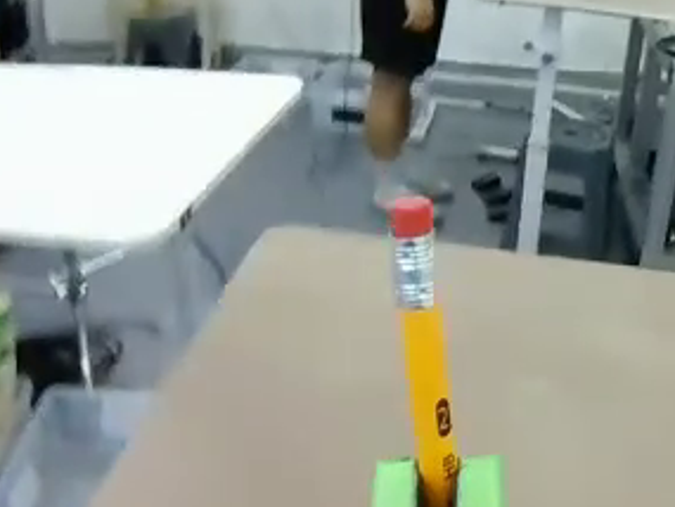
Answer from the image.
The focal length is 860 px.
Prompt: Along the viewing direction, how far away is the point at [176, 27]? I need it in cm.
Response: Roughly 379 centimeters from the viewpoint.

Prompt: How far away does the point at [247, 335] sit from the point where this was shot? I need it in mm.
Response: Close to 768 millimeters.

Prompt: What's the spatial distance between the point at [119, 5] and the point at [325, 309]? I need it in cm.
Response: I'd say 360 centimeters.

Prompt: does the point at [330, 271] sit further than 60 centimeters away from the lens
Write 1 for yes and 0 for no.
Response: 1

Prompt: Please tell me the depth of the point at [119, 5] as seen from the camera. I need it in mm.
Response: 4006 millimeters from the camera.

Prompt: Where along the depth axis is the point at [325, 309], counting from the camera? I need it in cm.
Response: Its depth is about 80 centimeters.

